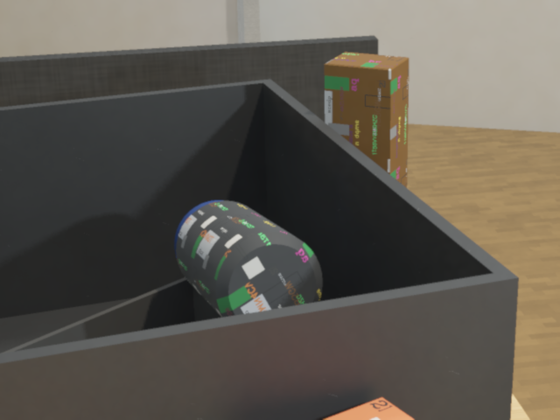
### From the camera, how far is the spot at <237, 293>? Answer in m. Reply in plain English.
Estimated at 0.635 m.

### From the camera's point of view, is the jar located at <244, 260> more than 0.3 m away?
Yes.

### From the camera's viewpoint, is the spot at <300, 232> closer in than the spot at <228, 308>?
No.

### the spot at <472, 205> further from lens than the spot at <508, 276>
Yes.

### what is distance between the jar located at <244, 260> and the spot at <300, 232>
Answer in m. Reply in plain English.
It comes to 0.199 m.

